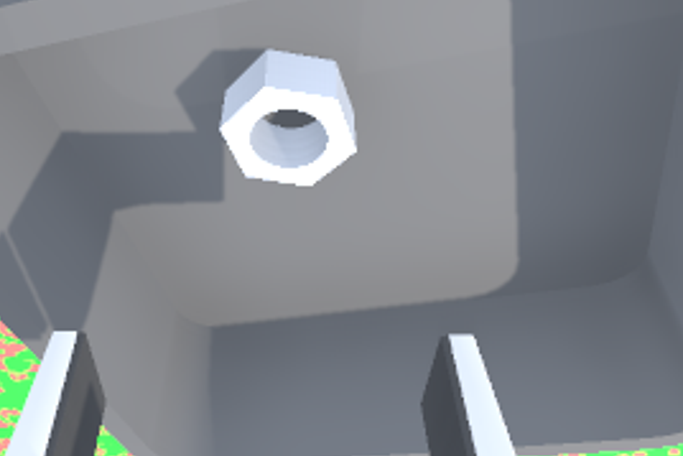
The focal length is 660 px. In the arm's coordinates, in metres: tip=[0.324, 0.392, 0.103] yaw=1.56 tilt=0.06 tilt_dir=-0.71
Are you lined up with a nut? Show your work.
Nut: at (289, 143)
Where the gripper would land: (276, 152)
Gap right in the picture ≈ 0.003 m
Gap up in the picture ≈ 0.008 m
Picture right, in the arm's axes = (cos(yaw), sin(yaw)) = (cos(1.56), sin(1.56)) = (0.011, 1.000)
Picture up, in the arm's axes = (-sin(yaw), cos(yaw)) = (-1.000, 0.011)
Move = gap right × picture right + gap up × picture up = 0.003 × (0.011, 1.000) + 0.008 × (-1.000, 0.011) = (-0.008, 0.003) m
Target = tip + move = (0.324, 0.392) + (-0.008, 0.003) = (0.316, 0.395) m
Distance to move = √((-0.008)² + 0.003²) = 0.009 m
Lined up (within 0.02 m)? 0.009 < 0.02, so yes
